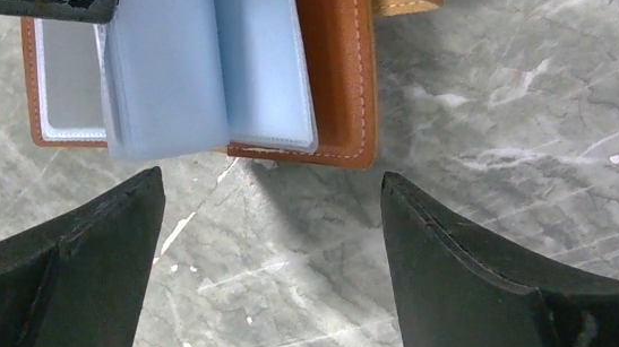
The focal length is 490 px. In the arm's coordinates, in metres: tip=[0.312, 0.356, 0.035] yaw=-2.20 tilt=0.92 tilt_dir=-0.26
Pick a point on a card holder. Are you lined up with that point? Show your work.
Card holder: at (332, 10)
Spot straight below the gripper: (298, 173)
Offset right in the picture ≈ 0.023 m
Offset up in the picture ≈ 0.049 m
Picture right, in the arm's axes = (cos(yaw), sin(yaw)) = (cos(-2.20), sin(-2.20)) = (-0.589, -0.808)
Picture up, in the arm's axes = (-sin(yaw), cos(yaw)) = (0.808, -0.589)
Move = offset right * picture right + offset up * picture up = 0.023 * (-0.589, -0.808) + 0.049 * (0.808, -0.589) = (0.026, -0.047) m
Target = tip + move = (0.312, 0.356) + (0.026, -0.047) = (0.338, 0.309) m
Distance to move = sqrt(0.026^2 + (-0.047)^2) = 0.054 m
Lined up (within 0.02 m)? 0.054 >= 0.02, so no
